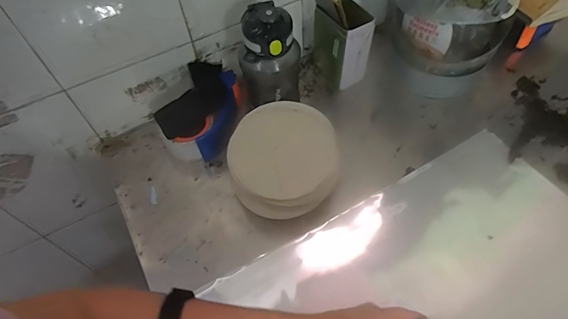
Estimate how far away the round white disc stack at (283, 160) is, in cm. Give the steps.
Edges: (283, 101), (283, 219)
Actual span ≈ 17.7 cm
Apparent span = 219 - 101 = 118 px
Focal length ≈ 380 px
Distance = focal length × actual span / apparent span = 380 × 17.7 / 118 = 57.0 cm
